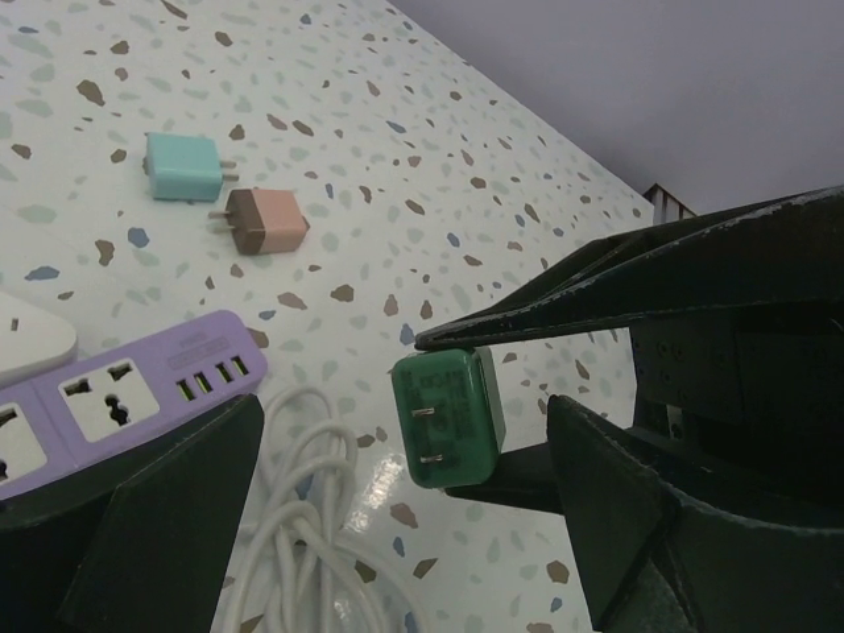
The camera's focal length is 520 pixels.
### Is the green plug at (446, 389) on the gripper's line, within 2.4 cm? Write 1 for yes and 0 for no.
1

### gripper has to go right for the teal plug at (186, 170)? Write 1 for yes and 0 for no.
0

### how far left-right is the purple power strip at (172, 356) relative to the hand
[cm] Roughly is fine.
left: 13

### fingertips to the purple power strip at (172, 356), forward component along the gripper's pointing direction only, in cm? Roughly is fine.
9

### Along the gripper's pointing direction, would the teal plug at (186, 170) lie beyond a 30 cm advance? Write 1 for yes and 0 for no.
0

